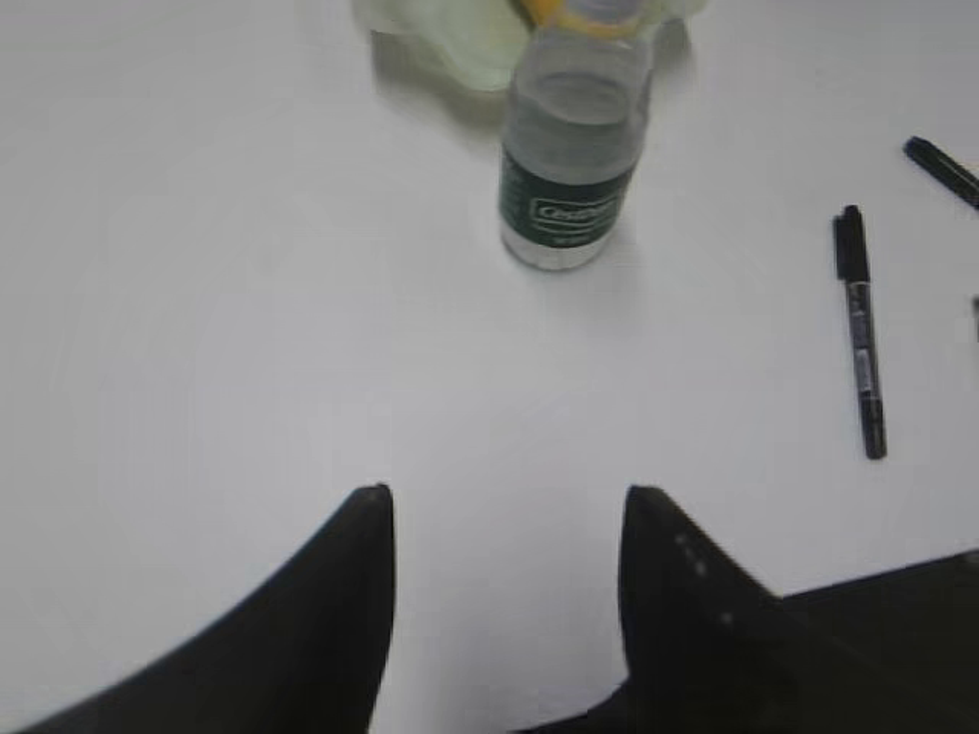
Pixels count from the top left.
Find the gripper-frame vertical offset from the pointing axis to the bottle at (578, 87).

5.9 centimeters up

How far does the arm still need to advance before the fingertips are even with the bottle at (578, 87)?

19.7 centimeters

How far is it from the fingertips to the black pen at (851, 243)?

34.4 centimeters

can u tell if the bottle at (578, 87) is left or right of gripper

right

